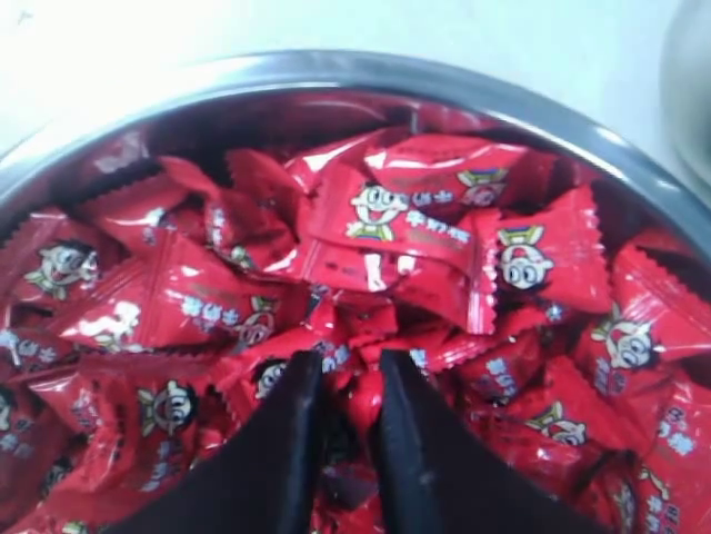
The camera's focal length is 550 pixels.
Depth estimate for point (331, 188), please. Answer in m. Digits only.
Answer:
0.126
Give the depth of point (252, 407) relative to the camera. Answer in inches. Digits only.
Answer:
5.4
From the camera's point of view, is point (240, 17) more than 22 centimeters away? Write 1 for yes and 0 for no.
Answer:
0
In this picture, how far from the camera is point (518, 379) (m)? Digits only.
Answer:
0.139
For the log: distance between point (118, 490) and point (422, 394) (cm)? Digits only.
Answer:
8.1
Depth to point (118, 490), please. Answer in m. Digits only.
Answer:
0.129
